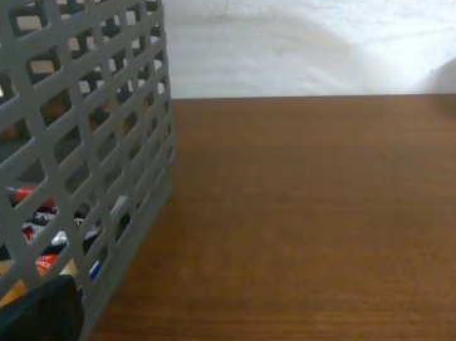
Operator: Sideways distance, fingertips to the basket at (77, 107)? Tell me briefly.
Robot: Maybe 11.8 centimeters to the left.
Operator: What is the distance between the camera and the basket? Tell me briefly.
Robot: 23.3 centimeters, roughly.
